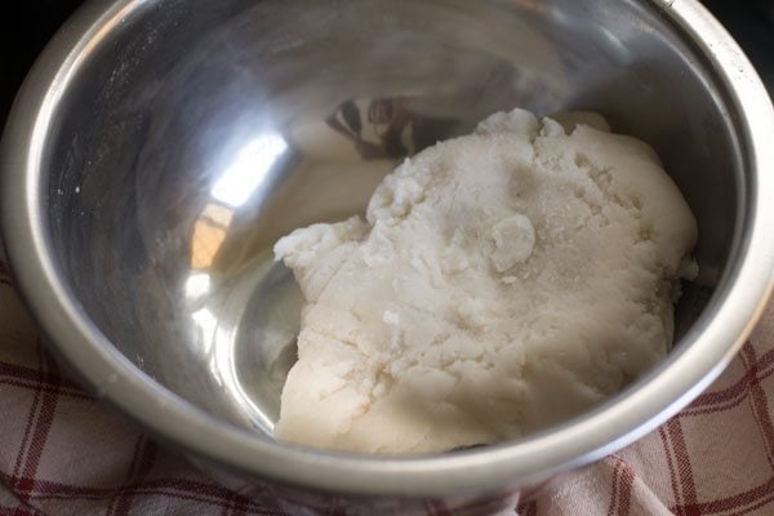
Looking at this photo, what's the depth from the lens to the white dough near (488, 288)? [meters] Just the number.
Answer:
0.502
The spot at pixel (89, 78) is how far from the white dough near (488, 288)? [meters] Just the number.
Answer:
0.152
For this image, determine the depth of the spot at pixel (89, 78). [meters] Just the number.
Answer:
0.493
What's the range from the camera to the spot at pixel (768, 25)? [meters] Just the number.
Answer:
0.560
